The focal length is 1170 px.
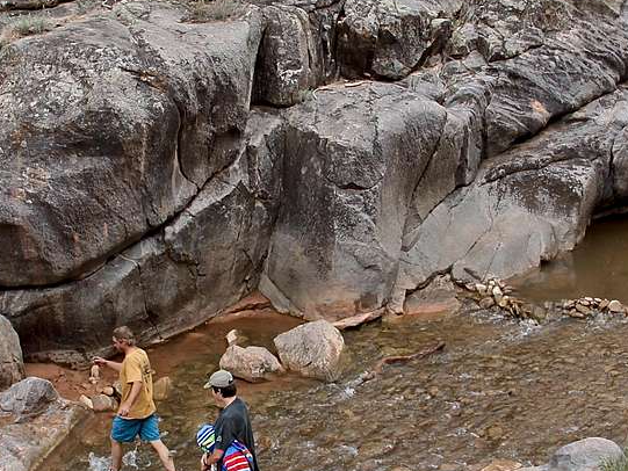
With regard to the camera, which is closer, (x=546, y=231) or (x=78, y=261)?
(x=78, y=261)

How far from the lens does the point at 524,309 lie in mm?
12509

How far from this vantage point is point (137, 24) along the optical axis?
38.4 feet

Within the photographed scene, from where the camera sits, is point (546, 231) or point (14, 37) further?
point (546, 231)

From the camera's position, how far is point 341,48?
1349 cm

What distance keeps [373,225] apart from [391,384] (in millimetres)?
2198

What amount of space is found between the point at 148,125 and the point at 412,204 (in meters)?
3.53

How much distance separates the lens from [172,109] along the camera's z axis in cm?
1124

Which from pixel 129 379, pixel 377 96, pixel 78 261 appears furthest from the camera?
pixel 377 96

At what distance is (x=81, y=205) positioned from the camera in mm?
10776

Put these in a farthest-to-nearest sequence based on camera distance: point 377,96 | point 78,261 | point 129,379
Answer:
point 377,96
point 78,261
point 129,379

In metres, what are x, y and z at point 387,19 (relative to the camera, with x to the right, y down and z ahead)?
(0.84, -2.50, 13.58)

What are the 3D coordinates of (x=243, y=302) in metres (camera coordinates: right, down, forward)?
(-0.76, 0.72, 12.48)

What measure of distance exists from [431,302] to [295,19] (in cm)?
345

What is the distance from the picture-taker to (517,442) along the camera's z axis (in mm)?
9612

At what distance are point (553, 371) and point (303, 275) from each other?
115 inches

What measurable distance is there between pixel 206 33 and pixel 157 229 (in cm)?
211

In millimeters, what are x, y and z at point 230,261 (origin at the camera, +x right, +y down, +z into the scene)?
(-876, 277, 12209)

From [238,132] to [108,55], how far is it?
67.9 inches

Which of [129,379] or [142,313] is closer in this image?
[129,379]

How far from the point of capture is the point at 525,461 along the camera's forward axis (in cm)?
929

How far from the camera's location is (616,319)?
12326 millimetres

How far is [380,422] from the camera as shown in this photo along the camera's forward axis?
10098 mm
